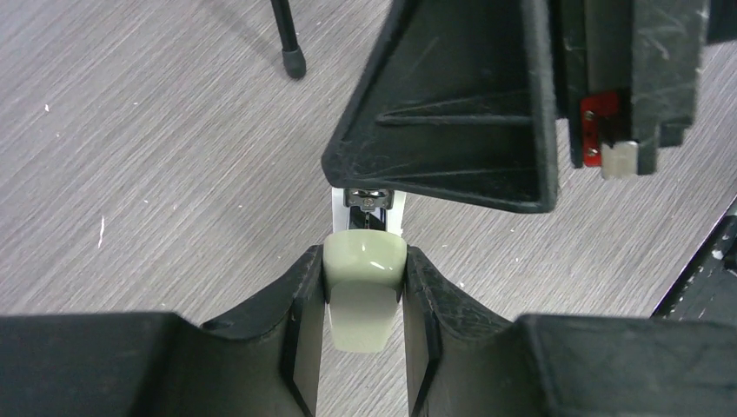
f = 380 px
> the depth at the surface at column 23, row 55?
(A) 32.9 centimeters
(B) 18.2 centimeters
A
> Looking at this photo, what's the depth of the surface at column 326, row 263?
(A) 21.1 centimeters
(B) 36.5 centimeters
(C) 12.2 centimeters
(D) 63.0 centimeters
C
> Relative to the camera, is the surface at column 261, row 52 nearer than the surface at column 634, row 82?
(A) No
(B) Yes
A
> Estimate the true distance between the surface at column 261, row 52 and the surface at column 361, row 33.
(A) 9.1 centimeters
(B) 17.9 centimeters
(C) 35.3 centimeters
A
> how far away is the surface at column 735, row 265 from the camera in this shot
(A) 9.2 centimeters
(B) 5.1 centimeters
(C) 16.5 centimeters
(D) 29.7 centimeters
D
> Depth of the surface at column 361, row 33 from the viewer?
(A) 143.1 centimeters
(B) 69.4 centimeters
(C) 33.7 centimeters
C
